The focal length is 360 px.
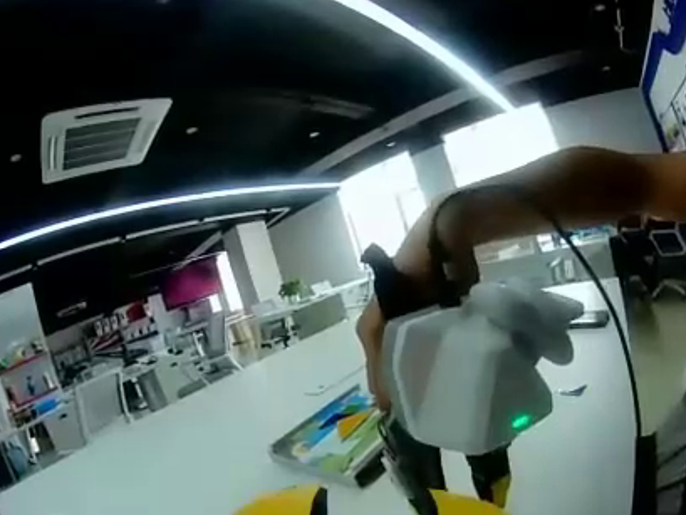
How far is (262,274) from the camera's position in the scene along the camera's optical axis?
5597 millimetres

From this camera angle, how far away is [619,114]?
3.030 metres

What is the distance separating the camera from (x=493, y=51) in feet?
9.423

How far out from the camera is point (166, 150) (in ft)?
9.927

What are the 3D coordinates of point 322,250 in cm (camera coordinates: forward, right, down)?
(561.0, -31.6, -10.8)

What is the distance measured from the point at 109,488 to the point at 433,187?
4.702 metres

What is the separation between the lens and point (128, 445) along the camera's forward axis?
2.214 feet

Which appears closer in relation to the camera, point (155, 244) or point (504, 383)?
point (504, 383)

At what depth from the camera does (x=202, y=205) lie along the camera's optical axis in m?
4.921

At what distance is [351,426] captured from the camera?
1.424ft

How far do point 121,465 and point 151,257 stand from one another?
5.869 m

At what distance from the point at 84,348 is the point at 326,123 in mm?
5133

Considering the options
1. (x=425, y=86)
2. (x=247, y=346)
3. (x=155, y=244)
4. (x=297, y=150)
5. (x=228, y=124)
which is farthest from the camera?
(x=155, y=244)

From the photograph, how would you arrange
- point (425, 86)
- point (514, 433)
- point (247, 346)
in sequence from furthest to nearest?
point (247, 346) > point (425, 86) > point (514, 433)

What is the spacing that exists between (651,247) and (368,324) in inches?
120.71

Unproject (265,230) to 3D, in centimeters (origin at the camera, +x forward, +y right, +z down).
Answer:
(590.8, -129.8, -47.9)

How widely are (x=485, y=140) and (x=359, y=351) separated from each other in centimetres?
398.9

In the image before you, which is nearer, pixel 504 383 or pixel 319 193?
pixel 504 383

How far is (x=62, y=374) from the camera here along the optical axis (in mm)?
4189

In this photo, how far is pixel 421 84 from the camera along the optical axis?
3.515 meters

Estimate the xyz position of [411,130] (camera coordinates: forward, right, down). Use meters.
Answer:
(4.371, 0.860, -1.695)

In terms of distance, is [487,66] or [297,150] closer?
[487,66]

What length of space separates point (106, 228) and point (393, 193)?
408.5cm
